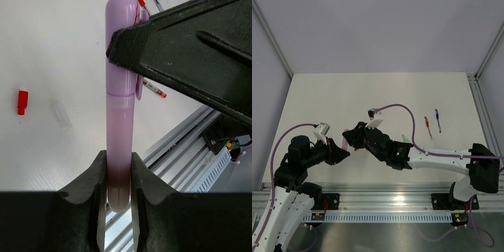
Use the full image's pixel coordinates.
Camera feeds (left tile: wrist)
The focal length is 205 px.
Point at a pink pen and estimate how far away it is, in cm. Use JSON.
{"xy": [121, 132], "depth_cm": 10.2}
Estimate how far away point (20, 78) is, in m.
0.303
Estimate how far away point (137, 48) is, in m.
0.079
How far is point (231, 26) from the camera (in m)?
0.079
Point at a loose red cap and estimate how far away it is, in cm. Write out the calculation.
Pixel: (22, 101)
Edges: (21, 115), (23, 90)
Apparent size = √((23 − 21)² + (115 − 90)²) = 25 px
Real size ≈ 3.5 cm
Distance = focal length × real size / apparent size = 205 × 3.5 / 25 = 28.7 cm
